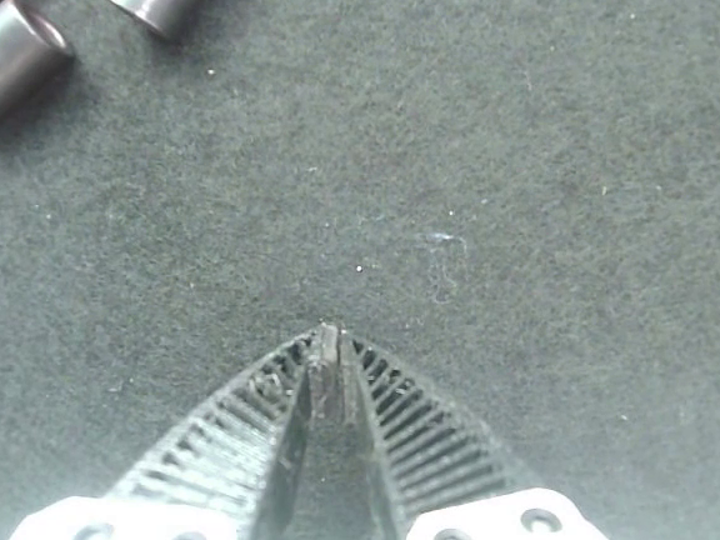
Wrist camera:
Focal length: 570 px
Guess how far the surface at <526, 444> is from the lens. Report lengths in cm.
Around 14.1 centimeters.

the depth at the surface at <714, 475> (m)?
That's 0.133 meters.

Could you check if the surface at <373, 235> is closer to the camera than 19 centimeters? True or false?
True

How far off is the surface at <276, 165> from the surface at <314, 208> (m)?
Close to 0.016 meters.

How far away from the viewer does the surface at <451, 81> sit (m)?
Depth: 0.142 meters.

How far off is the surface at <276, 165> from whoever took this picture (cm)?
It's about 15.4 centimeters away.

